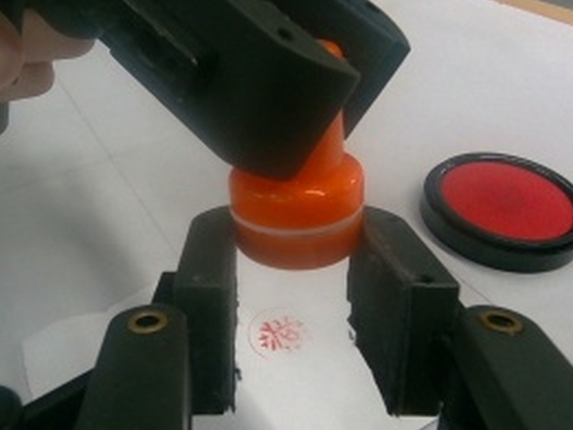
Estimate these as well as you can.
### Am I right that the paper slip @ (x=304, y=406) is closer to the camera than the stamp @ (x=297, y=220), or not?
No

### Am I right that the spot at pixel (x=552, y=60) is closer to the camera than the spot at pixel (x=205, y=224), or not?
No

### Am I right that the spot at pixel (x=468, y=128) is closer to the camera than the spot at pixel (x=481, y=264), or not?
No

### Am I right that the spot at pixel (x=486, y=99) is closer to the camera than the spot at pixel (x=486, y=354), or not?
No

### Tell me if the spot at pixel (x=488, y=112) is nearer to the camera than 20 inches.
Yes

